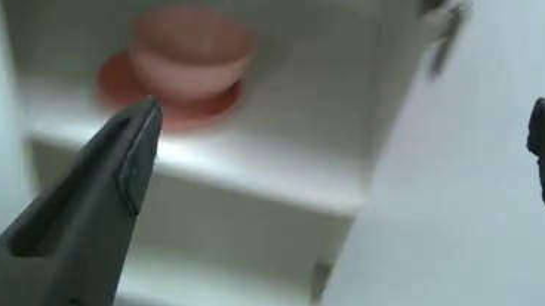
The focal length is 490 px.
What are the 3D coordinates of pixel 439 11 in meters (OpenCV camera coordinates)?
(0.120, -0.103, 0.335)

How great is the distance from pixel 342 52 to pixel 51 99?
35.8 cm

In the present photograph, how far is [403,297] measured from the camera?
0.346 meters

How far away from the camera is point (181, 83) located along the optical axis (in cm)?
53.3

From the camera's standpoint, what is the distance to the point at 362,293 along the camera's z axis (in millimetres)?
450

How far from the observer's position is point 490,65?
263 mm

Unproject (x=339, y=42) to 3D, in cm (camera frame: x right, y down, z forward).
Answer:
(9.4, -15.4, 66.0)

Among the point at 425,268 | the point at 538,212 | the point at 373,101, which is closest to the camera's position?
the point at 538,212

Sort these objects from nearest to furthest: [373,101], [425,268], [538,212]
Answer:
[538,212], [425,268], [373,101]

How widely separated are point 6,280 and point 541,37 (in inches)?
9.16

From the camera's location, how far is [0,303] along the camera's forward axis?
72 mm

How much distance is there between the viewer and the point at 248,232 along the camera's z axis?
758 millimetres

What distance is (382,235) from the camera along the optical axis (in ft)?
1.364

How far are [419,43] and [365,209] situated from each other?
181 millimetres

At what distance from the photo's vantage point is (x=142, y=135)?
114mm

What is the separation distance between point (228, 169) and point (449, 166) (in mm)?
257

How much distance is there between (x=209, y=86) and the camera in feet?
1.775

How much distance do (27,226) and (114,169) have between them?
0.80 inches

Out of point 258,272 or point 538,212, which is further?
point 258,272

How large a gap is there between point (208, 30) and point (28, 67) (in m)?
0.208

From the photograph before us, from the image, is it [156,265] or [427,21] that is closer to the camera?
[427,21]

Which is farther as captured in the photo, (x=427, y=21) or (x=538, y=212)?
(x=427, y=21)

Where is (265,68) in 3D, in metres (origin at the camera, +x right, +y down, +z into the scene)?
(-0.008, -0.107, 0.609)
